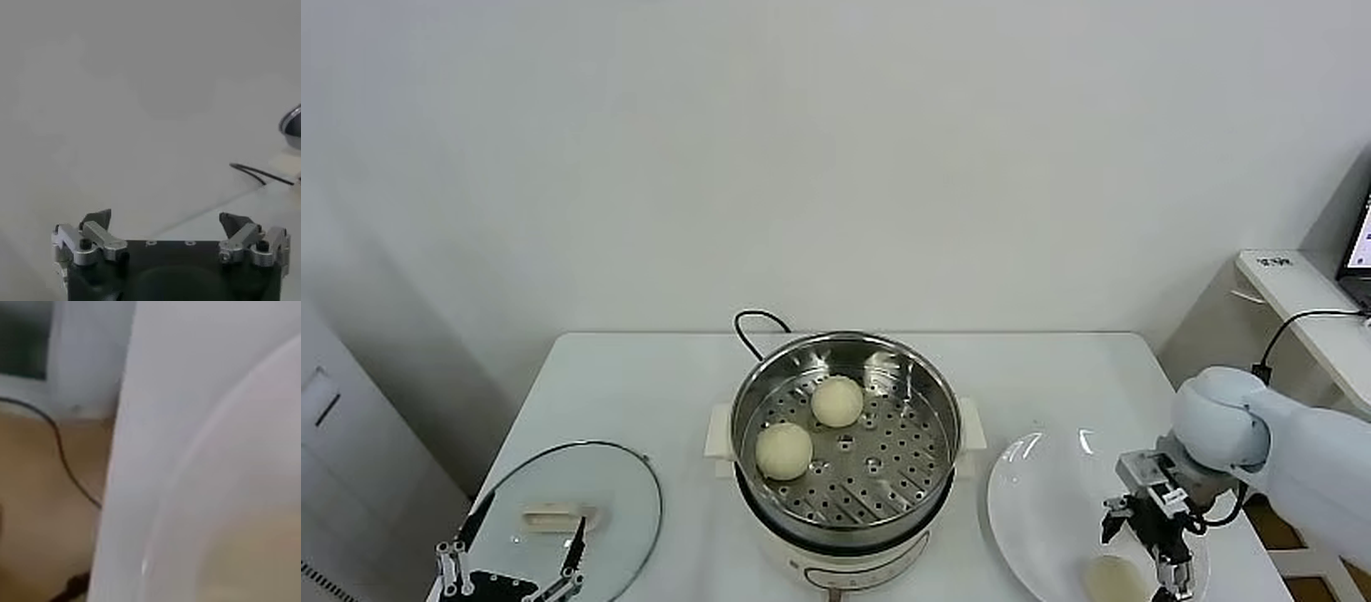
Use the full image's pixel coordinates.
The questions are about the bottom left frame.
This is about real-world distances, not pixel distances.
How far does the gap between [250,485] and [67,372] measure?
0.695 metres

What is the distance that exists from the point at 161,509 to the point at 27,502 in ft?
3.141

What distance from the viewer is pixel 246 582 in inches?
10.84

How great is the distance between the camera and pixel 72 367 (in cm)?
92.5

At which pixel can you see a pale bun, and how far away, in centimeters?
[274, 579], 27.2 centimeters

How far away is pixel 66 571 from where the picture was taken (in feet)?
3.830

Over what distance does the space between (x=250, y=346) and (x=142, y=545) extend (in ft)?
0.388

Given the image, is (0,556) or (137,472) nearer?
(137,472)

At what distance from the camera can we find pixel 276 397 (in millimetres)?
264

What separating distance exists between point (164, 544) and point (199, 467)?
0.043 meters

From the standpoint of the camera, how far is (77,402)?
0.945m

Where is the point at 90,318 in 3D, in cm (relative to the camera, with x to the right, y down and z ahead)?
(-8.6, -20.4, 90.6)

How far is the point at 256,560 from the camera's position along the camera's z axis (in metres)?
0.274

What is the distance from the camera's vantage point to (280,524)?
0.891 feet

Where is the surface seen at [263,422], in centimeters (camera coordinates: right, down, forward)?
(5.5, -1.4, 26.6)

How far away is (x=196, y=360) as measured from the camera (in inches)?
11.71

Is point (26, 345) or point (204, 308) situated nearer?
point (204, 308)

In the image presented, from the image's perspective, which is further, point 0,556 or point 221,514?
point 0,556
